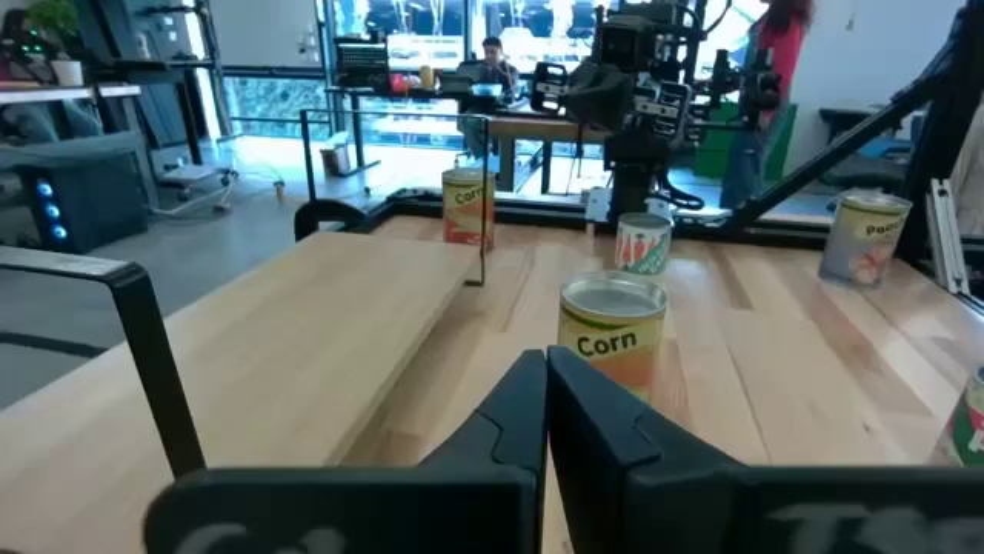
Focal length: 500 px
### What's the forward offset of the corn can at (614,333) from the fingertips along the tool axis? Report lengths in mm. No need to be exact. Spell it out.
one hundred fifty-four millimetres

### side-to-side offset of the corn can at (614,333) from fingertips
Report lengths in mm. No need to be exact. Spell it out.
fifty-five millimetres to the right

